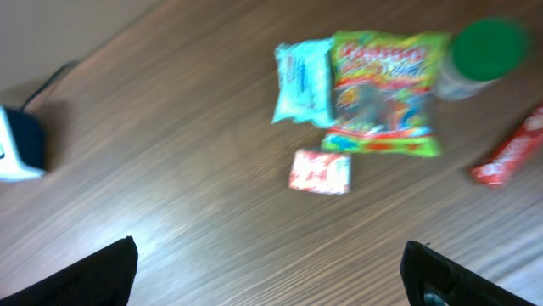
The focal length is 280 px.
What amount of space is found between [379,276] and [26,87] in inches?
26.97

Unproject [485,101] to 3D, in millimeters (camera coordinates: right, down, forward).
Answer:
(293, -68, 369)

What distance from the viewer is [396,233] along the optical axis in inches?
14.30

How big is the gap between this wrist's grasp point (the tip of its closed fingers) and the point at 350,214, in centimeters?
30.9

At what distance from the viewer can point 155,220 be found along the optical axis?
0.436 meters

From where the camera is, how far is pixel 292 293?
1.236 ft

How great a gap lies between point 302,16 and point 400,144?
10.05 inches

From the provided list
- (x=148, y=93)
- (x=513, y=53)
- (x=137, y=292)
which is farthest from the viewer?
(x=148, y=93)

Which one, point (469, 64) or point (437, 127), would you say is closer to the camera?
point (469, 64)

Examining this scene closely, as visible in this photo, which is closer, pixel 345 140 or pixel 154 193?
pixel 345 140

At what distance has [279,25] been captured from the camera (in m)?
0.451

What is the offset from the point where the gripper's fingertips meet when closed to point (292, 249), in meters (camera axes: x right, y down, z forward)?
(0.033, 0.102, 0.291)

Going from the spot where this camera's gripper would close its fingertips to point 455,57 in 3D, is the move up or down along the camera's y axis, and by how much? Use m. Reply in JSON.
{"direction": "up", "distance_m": 0.142}

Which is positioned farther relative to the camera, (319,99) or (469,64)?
(319,99)

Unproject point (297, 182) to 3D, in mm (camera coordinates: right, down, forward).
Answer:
(39, 41, 376)

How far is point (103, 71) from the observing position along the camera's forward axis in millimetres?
507

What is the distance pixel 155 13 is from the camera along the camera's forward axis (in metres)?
0.506

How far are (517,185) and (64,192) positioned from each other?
0.687m

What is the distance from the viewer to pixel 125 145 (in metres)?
0.471

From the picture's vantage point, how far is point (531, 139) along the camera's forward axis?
0.345m

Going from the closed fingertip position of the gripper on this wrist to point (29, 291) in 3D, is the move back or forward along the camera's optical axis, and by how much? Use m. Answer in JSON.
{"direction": "back", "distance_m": 0.035}

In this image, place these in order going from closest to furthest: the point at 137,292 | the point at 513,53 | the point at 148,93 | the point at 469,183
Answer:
the point at 513,53 → the point at 469,183 → the point at 137,292 → the point at 148,93

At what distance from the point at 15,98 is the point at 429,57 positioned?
710 mm

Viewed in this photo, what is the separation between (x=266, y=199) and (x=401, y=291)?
0.213m

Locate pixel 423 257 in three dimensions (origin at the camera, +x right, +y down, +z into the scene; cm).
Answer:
(4.6, 3.2, 8.1)

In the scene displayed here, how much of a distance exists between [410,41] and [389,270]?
0.307m

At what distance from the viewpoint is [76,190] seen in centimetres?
47.6
